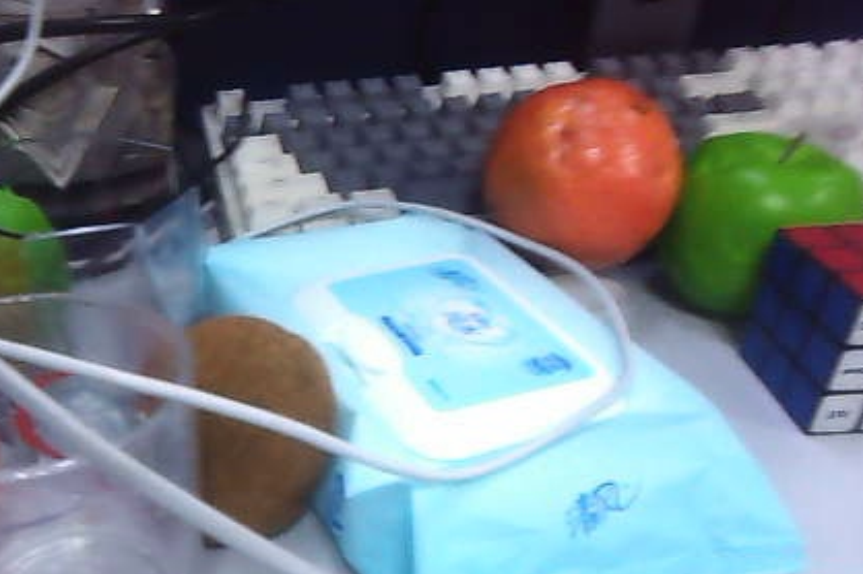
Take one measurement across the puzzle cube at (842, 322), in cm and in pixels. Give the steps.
True size: about 7.6 cm
Opposite edges: (842, 226), (842, 432)
Size in the image = 432 - 226 = 206 px
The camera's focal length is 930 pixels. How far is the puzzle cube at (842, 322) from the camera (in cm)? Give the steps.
Depth = focal length * true size / size in the image = 930 * 7.6 / 206 = 34.3 cm
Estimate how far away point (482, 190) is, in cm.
43.2
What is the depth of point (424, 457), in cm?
26.8
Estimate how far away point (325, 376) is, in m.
0.282
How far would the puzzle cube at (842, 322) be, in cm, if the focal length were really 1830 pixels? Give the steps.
Depth = focal length * true size / size in the image = 1830 * 7.6 / 206 = 67.5 cm
